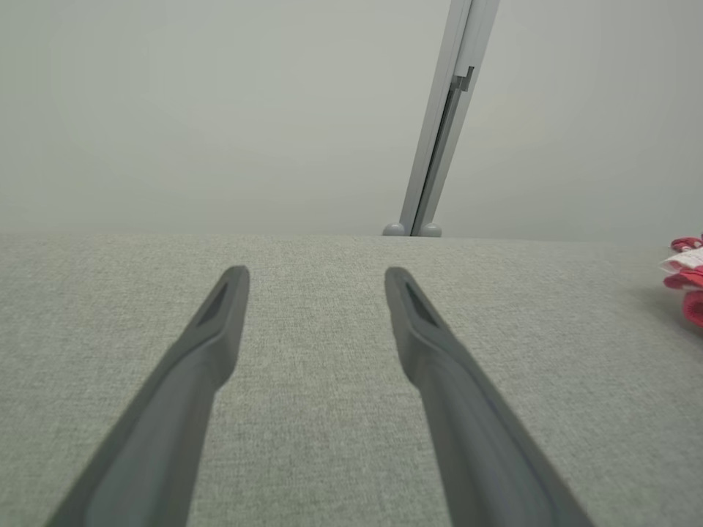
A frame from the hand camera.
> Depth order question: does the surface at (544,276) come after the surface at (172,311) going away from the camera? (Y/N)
Y.
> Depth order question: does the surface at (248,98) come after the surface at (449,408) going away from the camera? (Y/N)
Y.
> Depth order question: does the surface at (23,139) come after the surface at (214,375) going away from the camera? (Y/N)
Y.
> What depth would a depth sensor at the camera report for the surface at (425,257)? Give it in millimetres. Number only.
310
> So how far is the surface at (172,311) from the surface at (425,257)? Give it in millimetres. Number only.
200
